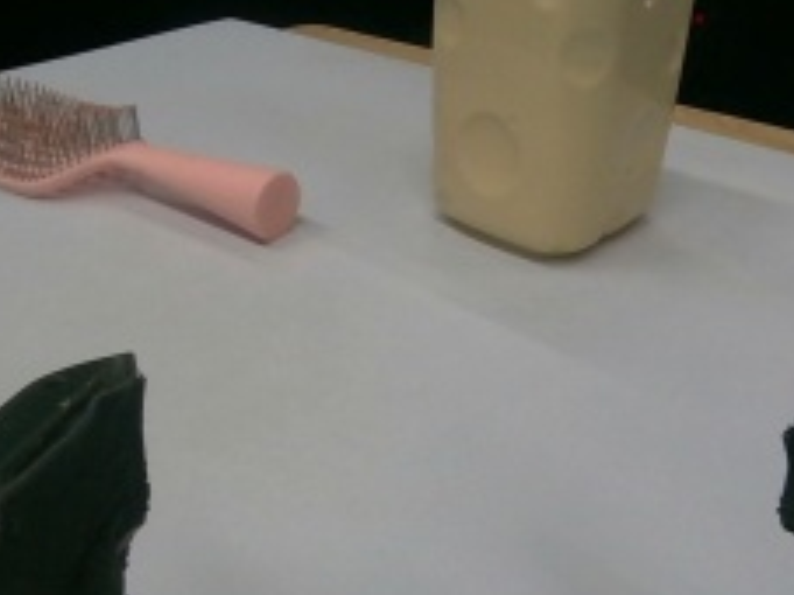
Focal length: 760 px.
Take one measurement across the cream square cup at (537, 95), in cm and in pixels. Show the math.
Physical size ≈ 9.9 cm
Edge pixels: (430, 84), (674, 109)
Size in the image = √((674 - 430)² + (109 - 84)²) = 245 px
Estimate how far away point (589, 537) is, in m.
0.20
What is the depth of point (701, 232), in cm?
33.8
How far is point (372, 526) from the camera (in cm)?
20.4
